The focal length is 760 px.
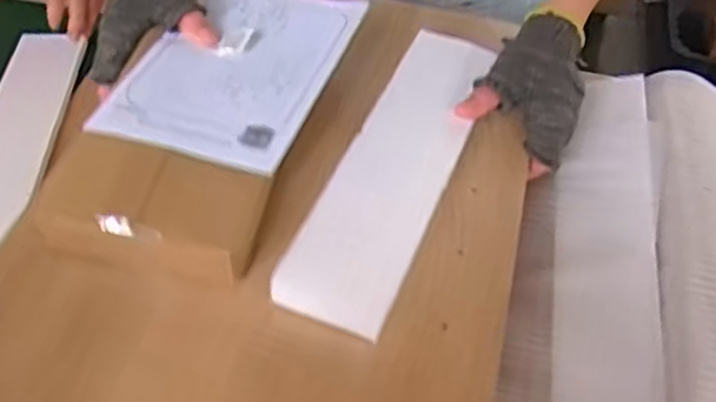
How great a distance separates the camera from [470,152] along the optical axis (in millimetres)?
616

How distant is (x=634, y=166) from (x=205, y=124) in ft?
1.17

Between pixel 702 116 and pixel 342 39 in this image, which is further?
pixel 702 116

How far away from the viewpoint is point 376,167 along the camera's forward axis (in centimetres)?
56.9

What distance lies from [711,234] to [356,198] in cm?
28.7

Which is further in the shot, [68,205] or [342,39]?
[342,39]

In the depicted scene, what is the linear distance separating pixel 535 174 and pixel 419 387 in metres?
0.22

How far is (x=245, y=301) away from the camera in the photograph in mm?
498

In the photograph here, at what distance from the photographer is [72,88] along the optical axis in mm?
853

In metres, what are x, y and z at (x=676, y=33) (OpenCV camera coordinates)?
(1.017, -0.536, 2.440)

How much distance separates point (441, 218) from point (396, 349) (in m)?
0.12

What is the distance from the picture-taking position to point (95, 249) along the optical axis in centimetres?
48.8

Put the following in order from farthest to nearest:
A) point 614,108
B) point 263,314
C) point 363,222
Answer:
point 614,108
point 363,222
point 263,314

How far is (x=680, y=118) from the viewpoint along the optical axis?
681 millimetres

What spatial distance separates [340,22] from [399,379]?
11.98 inches

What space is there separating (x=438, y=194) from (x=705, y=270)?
20.9 cm

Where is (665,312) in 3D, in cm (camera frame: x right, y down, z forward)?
(22.2, 8.0, 55.0)

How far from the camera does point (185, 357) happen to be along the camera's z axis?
478mm

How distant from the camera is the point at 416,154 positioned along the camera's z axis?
0.58 metres

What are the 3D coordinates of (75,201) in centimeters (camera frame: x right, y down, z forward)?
(-18.4, 0.0, 49.7)

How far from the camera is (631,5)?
2.71 metres

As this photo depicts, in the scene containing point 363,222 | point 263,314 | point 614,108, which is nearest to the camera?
point 263,314
